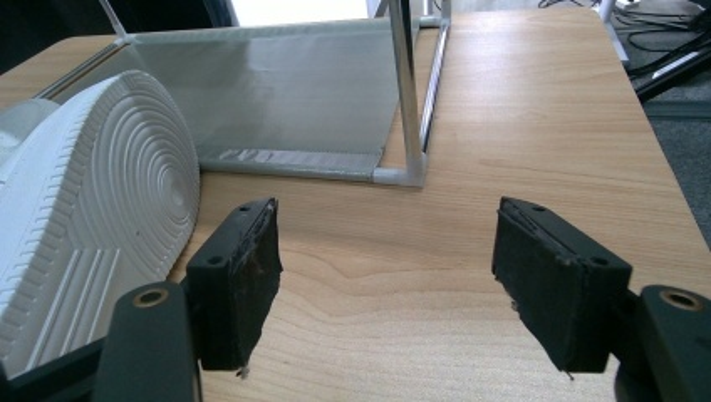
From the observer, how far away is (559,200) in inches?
9.17

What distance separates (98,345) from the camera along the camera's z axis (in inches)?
2.46

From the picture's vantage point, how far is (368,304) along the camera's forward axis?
0.204 metres

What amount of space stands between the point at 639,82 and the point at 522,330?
5.236ft

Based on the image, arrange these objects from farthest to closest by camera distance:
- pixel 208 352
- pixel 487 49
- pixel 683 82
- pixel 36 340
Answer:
1. pixel 683 82
2. pixel 487 49
3. pixel 36 340
4. pixel 208 352

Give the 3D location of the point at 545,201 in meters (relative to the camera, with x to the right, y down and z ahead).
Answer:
(0.123, 0.001, 0.233)

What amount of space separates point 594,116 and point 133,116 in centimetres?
32.4

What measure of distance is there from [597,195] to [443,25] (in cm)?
26.8

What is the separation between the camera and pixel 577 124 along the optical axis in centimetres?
27.7

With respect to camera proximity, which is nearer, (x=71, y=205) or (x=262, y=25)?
(x=71, y=205)

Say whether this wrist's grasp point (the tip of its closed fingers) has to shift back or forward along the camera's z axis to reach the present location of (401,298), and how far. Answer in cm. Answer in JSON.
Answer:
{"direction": "forward", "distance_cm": 9.1}

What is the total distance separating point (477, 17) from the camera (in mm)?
424

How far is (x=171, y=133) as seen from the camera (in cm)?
25.5

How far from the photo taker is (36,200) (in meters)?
0.155

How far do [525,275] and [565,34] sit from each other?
385 mm

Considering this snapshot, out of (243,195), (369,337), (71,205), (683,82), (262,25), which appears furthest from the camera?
(683,82)

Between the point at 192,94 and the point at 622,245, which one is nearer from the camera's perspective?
the point at 622,245

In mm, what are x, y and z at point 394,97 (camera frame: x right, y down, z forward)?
(37, -94, 335)

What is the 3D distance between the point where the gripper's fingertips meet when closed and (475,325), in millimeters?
109

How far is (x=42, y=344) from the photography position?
0.139 m

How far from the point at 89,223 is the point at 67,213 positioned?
12mm

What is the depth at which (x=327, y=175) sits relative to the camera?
276mm

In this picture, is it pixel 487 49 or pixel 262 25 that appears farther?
pixel 262 25

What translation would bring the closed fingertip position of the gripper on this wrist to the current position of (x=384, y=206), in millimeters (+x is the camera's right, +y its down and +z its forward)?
(12, -2, 138)

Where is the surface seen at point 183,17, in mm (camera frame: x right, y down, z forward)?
(-696, -746, 1473)

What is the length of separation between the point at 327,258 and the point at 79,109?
15.5 cm

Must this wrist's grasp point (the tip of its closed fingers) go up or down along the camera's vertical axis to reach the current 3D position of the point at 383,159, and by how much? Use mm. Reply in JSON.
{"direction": "up", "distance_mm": 38}
